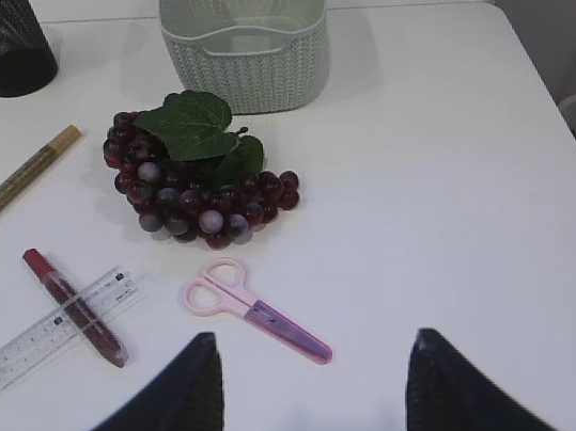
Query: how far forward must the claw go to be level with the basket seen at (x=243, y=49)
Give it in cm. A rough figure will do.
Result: 38 cm.
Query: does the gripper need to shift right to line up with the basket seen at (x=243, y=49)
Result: No.
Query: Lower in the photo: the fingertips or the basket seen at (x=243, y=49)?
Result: The fingertips.
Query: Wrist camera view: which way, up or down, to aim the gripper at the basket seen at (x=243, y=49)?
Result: Up.
